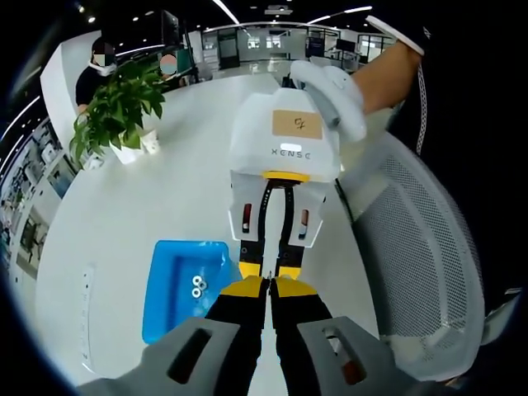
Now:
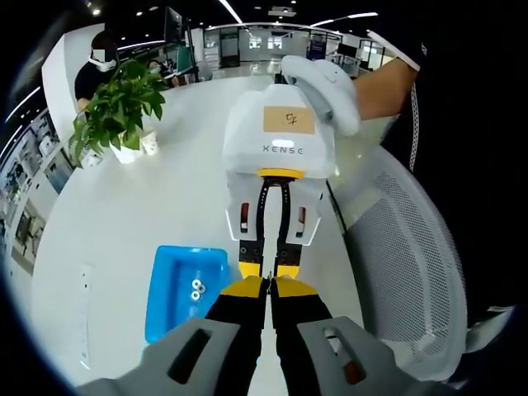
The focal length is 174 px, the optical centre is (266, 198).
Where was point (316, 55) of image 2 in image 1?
[315, 52]
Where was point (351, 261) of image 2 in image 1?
[361, 252]
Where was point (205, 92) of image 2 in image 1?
[206, 92]
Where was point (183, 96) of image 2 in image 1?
[183, 96]
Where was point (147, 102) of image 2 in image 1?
[146, 101]
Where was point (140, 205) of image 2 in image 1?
[141, 202]
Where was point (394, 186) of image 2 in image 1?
[403, 173]
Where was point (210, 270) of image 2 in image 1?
[211, 264]
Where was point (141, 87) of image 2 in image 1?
[140, 86]
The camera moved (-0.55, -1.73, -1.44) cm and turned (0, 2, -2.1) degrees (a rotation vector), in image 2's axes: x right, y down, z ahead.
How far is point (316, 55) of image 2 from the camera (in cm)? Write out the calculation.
Match in image 1: (315, 52)
Lens distortion: too large to triangulate
Depth by eye ≈ 374.8 cm
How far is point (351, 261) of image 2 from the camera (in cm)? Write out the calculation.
Match in image 1: (361, 252)
Lens distortion: too large to triangulate
Depth by eye ≈ 31.6 cm
